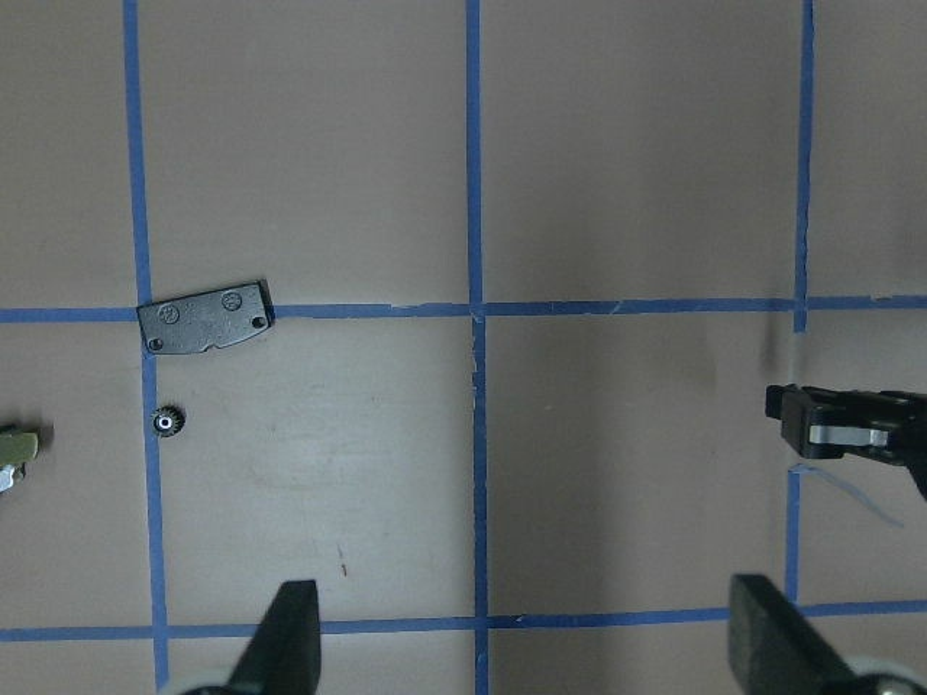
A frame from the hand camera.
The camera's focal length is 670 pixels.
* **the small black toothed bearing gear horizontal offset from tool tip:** left: 23.0 cm
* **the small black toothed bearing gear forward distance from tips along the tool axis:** 32.1 cm
